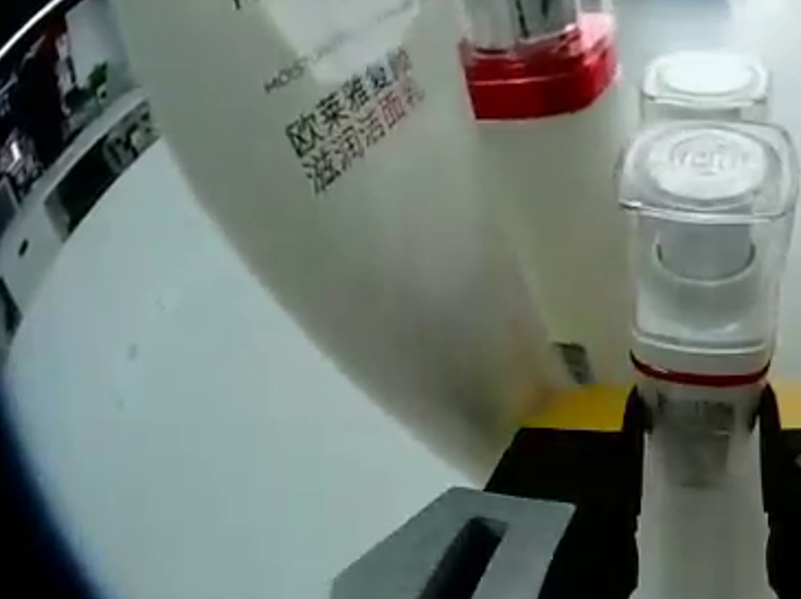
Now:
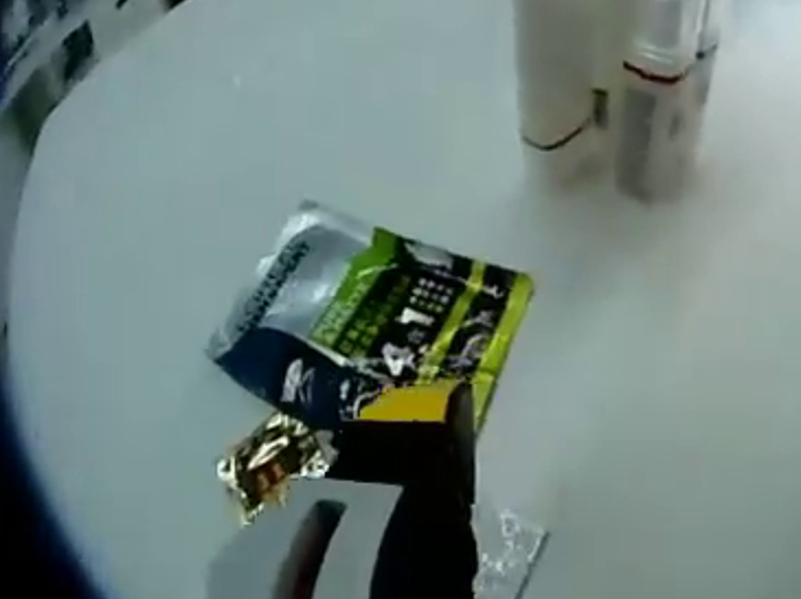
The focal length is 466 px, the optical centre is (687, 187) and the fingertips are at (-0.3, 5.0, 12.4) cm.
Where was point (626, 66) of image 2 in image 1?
[645, 370]
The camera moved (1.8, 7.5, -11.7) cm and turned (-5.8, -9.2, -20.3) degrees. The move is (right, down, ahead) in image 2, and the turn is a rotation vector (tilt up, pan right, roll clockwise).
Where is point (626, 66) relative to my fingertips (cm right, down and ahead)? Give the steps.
Match in image 1: (645, 370)
Lens distortion: small
Without the rotation = (645, 370) rotated by (5.8, 9.2, 20.3) degrees = (668, 305)
Shift in y = 305 - 66 = 239 px
Pixels from centre = 305 - 187 = 118 px
Depth = (focal length · move down - pixels from centre · move ahead) / shift = (466 · 7.5 - 118 · (-11.7)) / 239 = (3495 - (-1380.6)) / 239 = 4875.6 / 239 = 20.4 cm
Right of the camera ≈ -2.8 cm
Down from the camera ≈ -5.5 cm
Offset = (right, down, depth) - fingertips = (-2.8, -5.5, 20.4) - (-0.3, 5.0, 12.4) = (-2.5, -10.5, 8.0) cm
Between the fingers? no
